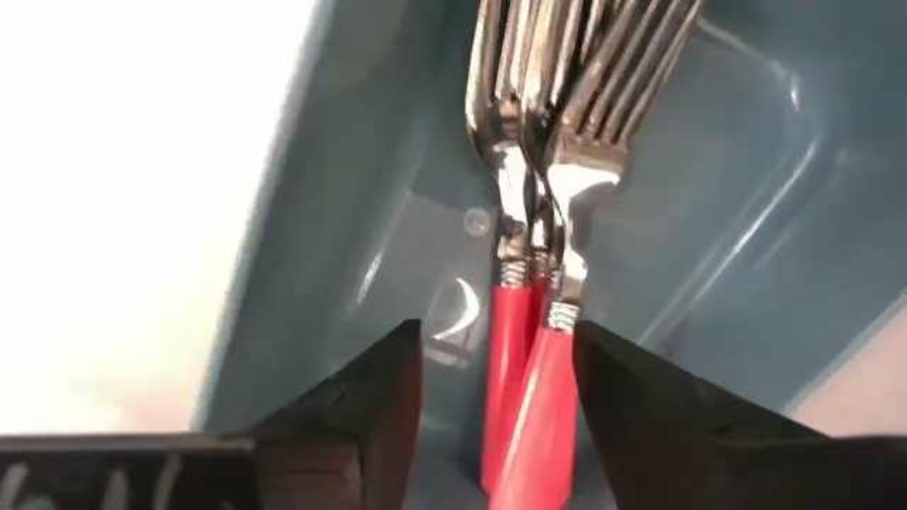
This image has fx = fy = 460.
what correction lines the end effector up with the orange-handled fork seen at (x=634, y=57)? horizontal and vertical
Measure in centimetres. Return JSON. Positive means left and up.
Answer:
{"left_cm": -3.6, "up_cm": 6.4}
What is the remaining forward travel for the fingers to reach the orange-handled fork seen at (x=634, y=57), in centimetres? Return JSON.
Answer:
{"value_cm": 3.4}
